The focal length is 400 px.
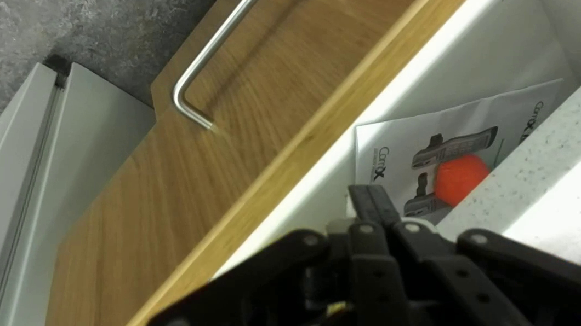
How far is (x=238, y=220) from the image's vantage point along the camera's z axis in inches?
7.15

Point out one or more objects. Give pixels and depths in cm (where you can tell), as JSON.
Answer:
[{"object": "metal handle", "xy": [221, 31]}, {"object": "white leaflet", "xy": [391, 140], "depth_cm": 34.5}]

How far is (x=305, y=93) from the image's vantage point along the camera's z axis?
18.4 cm

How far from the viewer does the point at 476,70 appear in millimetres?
343

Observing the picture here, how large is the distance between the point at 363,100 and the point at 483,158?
0.938ft

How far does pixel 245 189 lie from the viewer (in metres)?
0.180

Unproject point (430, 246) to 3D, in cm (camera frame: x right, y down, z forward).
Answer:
(4.1, 2.4, 11.8)

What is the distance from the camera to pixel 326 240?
12.1 cm

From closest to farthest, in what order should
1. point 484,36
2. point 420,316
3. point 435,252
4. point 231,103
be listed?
point 420,316, point 435,252, point 231,103, point 484,36

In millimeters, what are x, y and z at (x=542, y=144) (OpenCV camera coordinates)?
(129, -9, 207)

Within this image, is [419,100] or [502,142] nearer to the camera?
[419,100]

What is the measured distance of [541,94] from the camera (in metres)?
0.383

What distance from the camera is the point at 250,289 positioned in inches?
3.85

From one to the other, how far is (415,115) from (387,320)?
0.288m

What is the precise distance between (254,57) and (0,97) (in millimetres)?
995

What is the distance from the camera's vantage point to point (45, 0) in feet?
2.913

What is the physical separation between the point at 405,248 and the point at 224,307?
56 millimetres

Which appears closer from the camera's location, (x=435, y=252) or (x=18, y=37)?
(x=435, y=252)
